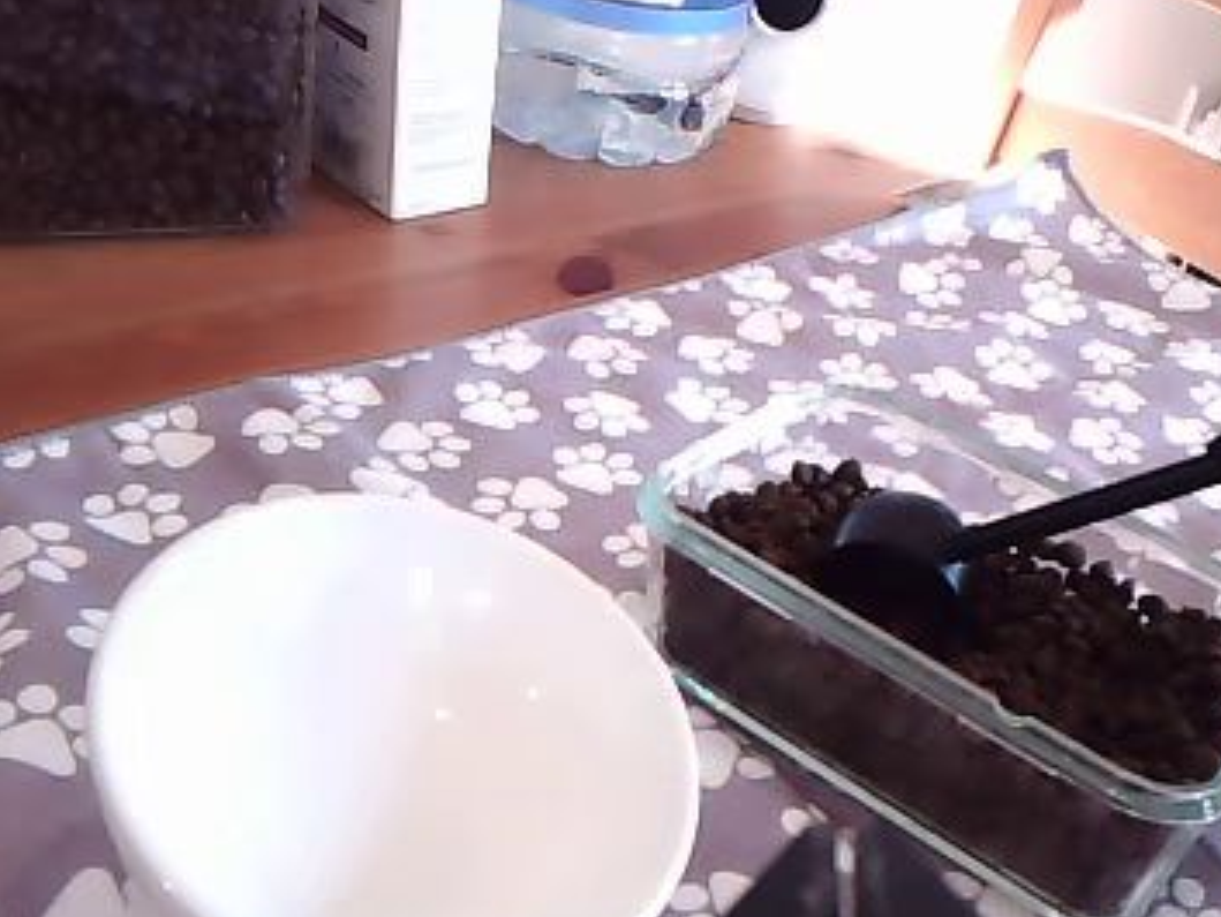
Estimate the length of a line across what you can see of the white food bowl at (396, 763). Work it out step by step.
True size ≈ 12.0 cm
Edge pixels: (125, 863), (695, 794)
Apparent size = √((695 - 125)² + (863 - 794)²) = 574 px
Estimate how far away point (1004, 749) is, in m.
0.395
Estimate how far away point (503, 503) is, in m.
0.532
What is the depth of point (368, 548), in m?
0.365
